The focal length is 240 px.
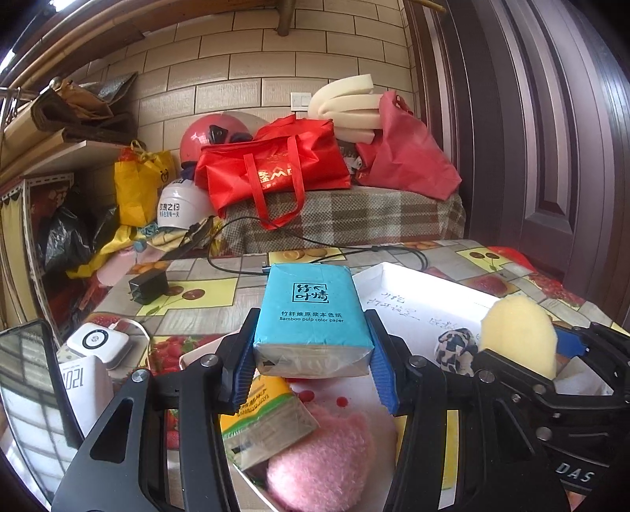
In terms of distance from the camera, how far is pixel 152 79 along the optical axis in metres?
0.646

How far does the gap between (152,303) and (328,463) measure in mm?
350

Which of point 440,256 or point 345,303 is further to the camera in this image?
point 440,256

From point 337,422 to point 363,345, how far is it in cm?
6.9

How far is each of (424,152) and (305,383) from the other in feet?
2.153

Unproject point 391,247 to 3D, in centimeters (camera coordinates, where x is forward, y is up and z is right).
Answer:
(54.5, 2.3, 18.5)

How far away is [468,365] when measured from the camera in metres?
0.160

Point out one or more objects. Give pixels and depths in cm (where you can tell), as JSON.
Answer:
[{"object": "cable", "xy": [354, 251]}, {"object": "blue tissue pack", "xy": [310, 319], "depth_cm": 10.1}, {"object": "pink plush ball", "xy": [319, 457], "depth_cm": 9.3}, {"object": "spotted hair tie", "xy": [456, 347]}, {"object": "plaid-covered bench", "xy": [354, 220], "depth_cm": 64.3}, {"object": "black charger", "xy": [148, 287], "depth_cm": 32.1}]

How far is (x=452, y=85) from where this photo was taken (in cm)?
59.5

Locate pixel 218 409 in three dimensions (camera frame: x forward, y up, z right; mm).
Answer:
(62, -48, -30)

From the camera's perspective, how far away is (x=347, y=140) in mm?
718

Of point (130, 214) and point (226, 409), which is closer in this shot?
point (226, 409)

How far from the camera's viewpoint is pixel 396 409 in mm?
61

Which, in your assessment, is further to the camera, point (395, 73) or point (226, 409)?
point (395, 73)

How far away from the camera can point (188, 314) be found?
0.302 metres

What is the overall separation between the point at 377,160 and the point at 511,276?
0.469 metres

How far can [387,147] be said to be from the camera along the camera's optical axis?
592mm

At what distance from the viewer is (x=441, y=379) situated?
0.064 m
